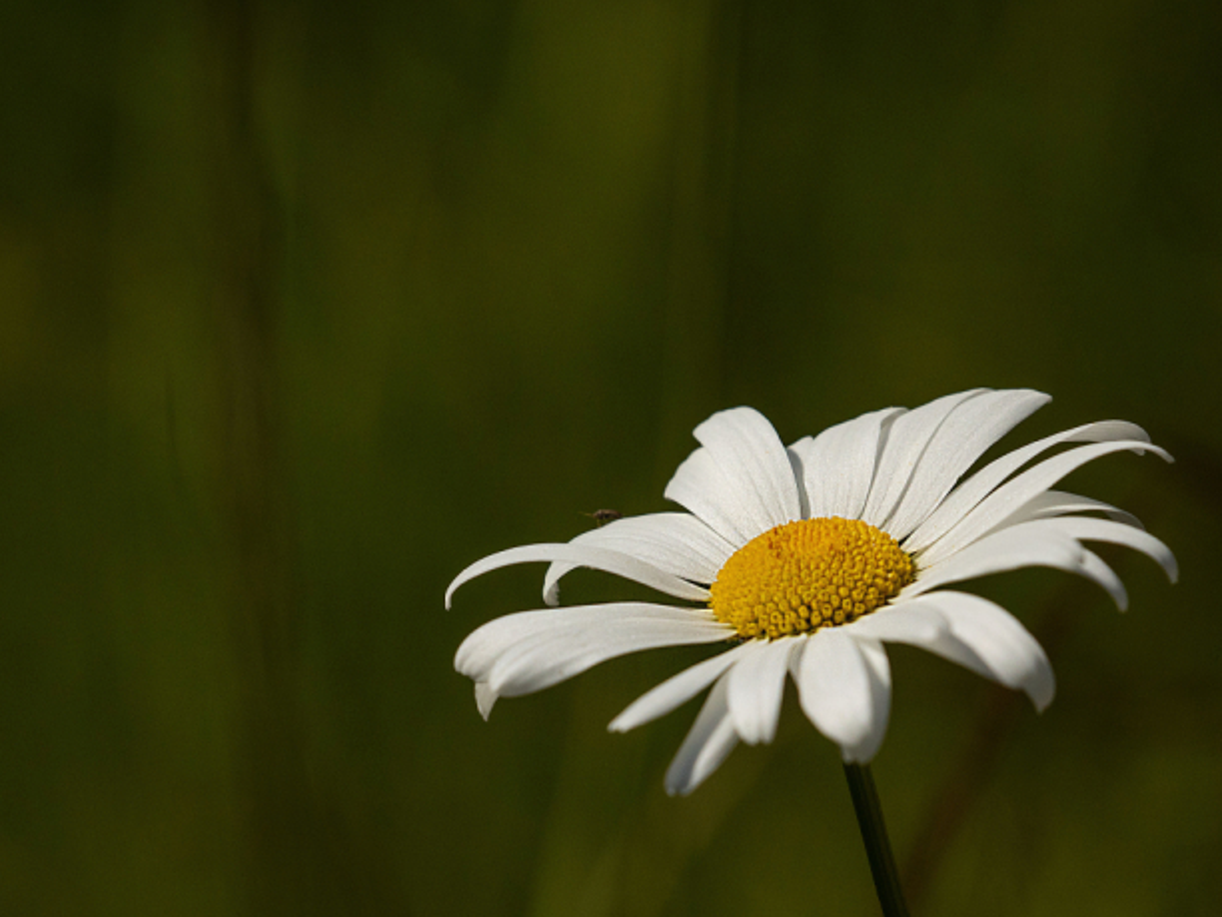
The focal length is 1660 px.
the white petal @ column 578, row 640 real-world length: 0.7 in.
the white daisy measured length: 2.0 in.
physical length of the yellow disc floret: 0.6 in.
